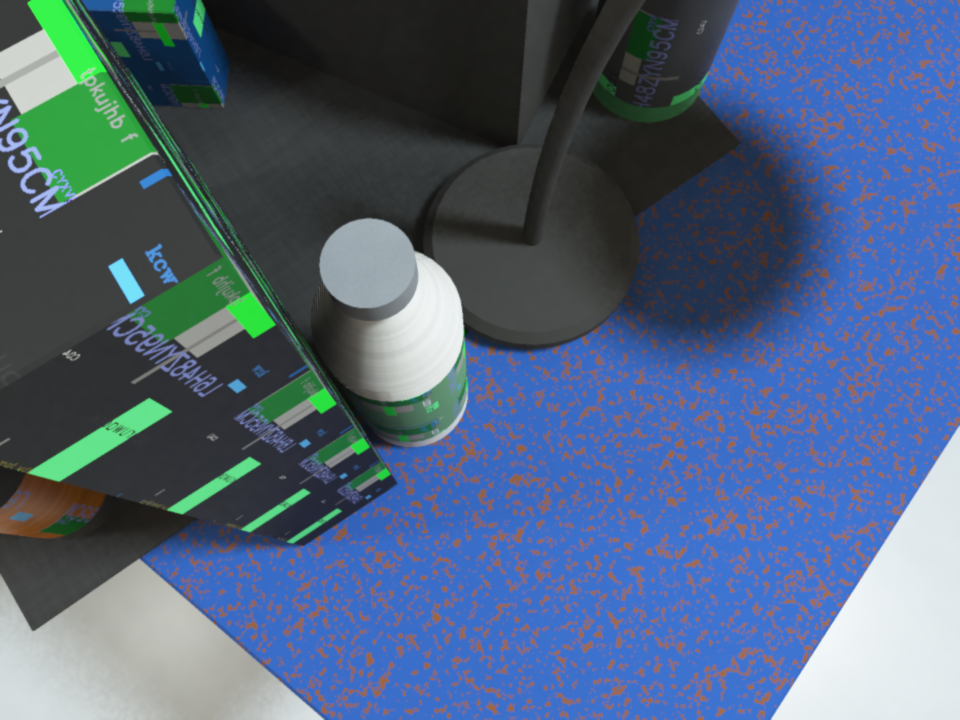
Query: Is the point at x=433, y=402 further away from the camera than the bottle at x=391, y=333?
(A) Yes (B) No
Result: A
Query: Give me the range from the camera to the point at x=959, y=389.
(A) 21.4 cm (B) 44.1 cm
Result: B
Query: If I'm looking through this camera, how far away is the point at x=489, y=586?
(A) 250.0 cm (B) 137.5 cm (C) 75.7 cm (D) 41.6 cm
Result: D
Query: Camera-to-point at x=433, y=495 range?
(A) 62.9 cm (B) 42.8 cm
Result: B
Query: What's the as-the-crow-flies distance from the bottle at x=391, y=333 to the point at x=414, y=96?
(A) 71.5 cm (B) 40.2 cm (C) 22.6 cm (D) 12.7 cm
Result: C
Query: What's the as-the-crow-flies distance from the point at x=559, y=311 to the point at x=433, y=495?
(A) 11.2 cm (B) 19.5 cm
Result: A
Query: Depth reading at the point at x=414, y=96?
(A) 103.1 cm (B) 46.9 cm
Result: B
